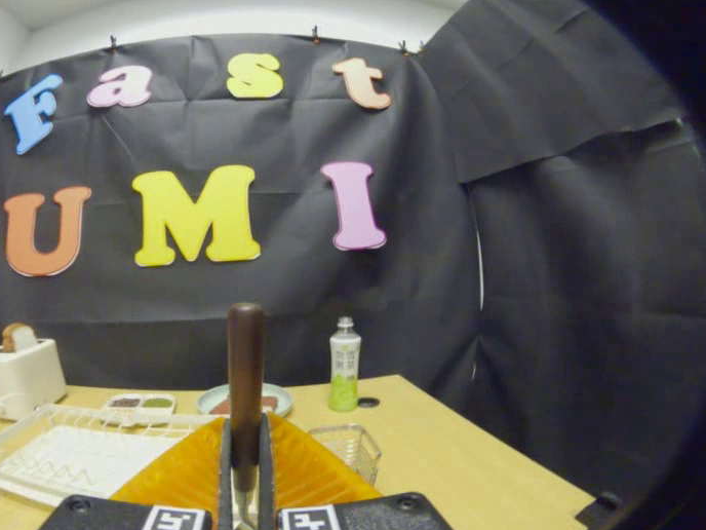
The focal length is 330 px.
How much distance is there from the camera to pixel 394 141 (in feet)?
3.37

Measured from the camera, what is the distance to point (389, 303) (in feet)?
3.22

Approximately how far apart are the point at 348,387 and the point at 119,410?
1.576ft

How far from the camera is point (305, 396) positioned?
2.255 feet

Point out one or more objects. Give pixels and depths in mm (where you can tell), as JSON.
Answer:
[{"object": "spoon", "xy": [244, 371]}, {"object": "table", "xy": [483, 484], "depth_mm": 305}]

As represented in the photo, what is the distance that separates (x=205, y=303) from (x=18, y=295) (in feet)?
1.95

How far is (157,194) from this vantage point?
0.78m

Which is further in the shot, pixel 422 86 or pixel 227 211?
pixel 422 86

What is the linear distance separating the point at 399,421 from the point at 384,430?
47 mm

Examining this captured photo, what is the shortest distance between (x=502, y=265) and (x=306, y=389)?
2.343ft

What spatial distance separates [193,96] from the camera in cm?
84.6

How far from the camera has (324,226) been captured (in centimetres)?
93.1

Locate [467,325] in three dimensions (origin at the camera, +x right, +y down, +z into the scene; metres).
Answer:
(0.400, 0.216, 1.058)

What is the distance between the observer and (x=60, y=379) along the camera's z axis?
0.47m

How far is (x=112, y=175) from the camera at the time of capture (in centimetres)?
73.7

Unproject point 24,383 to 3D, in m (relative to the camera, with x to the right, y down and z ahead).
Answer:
(-0.577, 0.250, 0.334)

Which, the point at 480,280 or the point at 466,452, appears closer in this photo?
the point at 466,452
